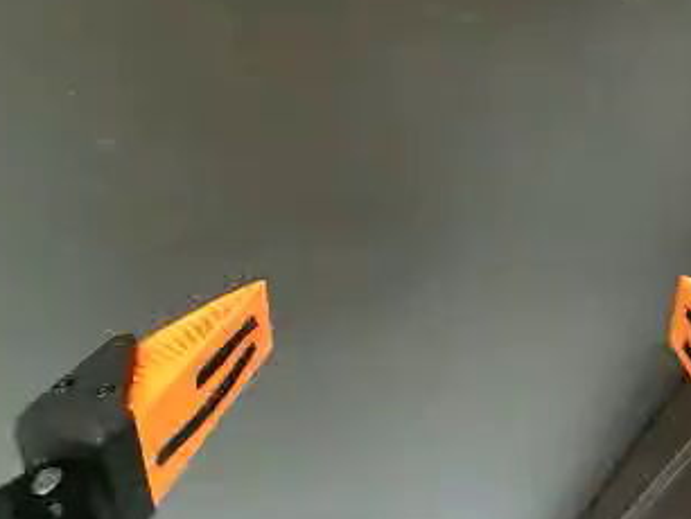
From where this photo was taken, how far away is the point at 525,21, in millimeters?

179 millimeters

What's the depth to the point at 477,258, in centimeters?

27.7 centimeters

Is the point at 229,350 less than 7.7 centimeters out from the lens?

No

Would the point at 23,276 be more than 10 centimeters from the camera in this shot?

Yes

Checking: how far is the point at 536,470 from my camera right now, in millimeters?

499 millimeters

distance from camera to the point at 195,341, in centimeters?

15.8 centimeters

